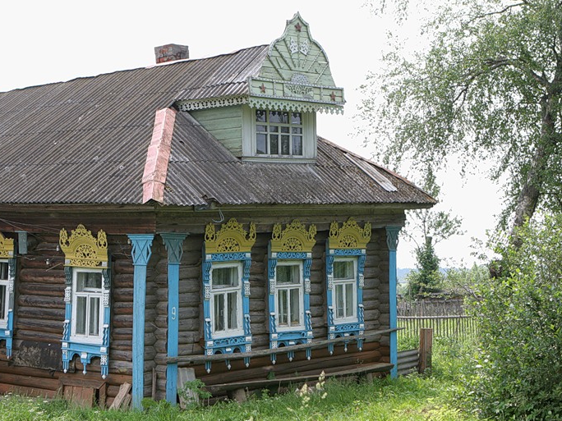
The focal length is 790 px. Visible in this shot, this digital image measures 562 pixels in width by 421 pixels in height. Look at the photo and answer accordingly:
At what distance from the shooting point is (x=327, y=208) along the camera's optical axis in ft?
46.3

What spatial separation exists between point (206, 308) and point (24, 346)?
3.37m

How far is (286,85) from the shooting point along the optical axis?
1463 cm

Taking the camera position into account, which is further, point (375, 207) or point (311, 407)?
point (375, 207)

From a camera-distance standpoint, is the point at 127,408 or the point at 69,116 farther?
the point at 69,116

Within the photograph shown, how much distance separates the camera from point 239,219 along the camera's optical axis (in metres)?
13.0

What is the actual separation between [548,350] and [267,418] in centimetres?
412

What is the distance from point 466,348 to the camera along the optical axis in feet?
57.5

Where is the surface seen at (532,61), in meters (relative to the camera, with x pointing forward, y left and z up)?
(20.47, -6.46, 3.84)

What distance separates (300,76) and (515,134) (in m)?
9.26

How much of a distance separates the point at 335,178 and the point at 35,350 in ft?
20.4

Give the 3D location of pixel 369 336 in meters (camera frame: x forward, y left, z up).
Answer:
(15.25, -1.70, -2.42)

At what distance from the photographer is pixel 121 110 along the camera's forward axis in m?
15.7

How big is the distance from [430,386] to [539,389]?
400cm

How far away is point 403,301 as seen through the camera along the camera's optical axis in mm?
25725

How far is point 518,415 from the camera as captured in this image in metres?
11.2

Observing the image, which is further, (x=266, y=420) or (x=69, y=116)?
(x=69, y=116)

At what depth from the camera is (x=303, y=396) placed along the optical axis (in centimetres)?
1286

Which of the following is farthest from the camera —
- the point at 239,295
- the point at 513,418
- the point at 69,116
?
the point at 69,116

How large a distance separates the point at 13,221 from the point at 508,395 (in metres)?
8.52

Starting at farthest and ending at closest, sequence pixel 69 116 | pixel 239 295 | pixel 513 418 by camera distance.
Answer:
pixel 69 116
pixel 239 295
pixel 513 418

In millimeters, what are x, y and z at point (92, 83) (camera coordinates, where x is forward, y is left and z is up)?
(18493, 4425, 2989)

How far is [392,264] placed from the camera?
15.7m
